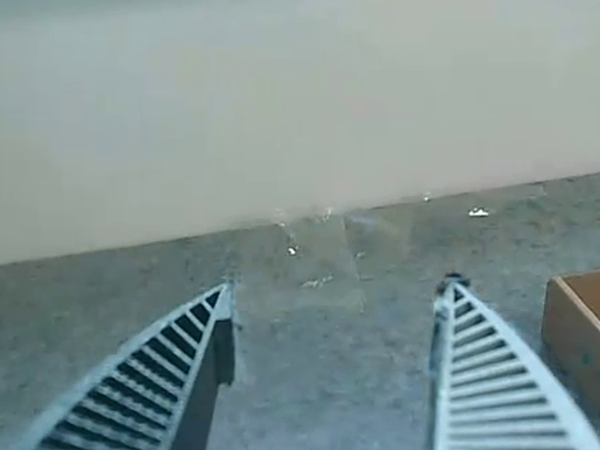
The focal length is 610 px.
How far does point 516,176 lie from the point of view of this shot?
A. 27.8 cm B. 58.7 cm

B. 58.7 cm

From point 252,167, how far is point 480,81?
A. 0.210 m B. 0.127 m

A. 0.210 m

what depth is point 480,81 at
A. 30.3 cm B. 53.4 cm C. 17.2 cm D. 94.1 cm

B. 53.4 cm

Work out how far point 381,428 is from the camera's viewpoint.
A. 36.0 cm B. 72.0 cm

A. 36.0 cm

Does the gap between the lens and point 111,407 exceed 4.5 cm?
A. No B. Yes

B. Yes

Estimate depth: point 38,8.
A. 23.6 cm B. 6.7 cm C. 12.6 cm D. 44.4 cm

D. 44.4 cm

